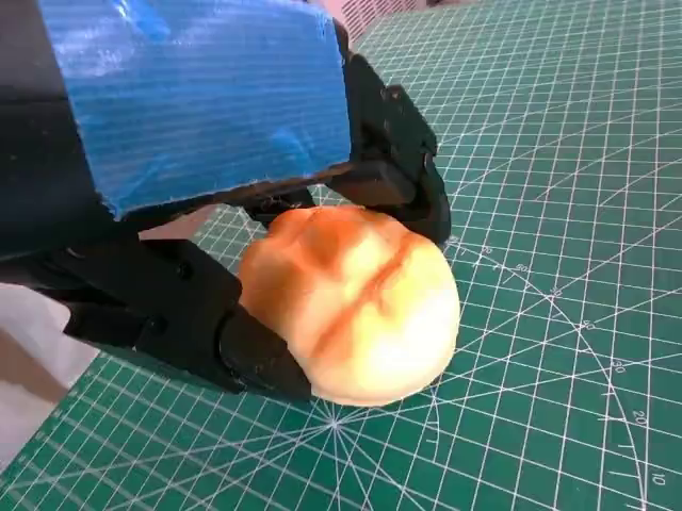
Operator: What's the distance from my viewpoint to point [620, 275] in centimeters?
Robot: 14.4cm
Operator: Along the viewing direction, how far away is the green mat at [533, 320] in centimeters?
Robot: 14.3cm
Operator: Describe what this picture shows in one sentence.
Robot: A black robotic gripper with blue tape on it is holding a round, golden-brown bun above a green cutting mat with white grid lines.
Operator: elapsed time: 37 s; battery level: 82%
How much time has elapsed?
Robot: The elapsed time is 37 seconds.
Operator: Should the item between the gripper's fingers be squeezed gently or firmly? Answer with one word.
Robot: Gently
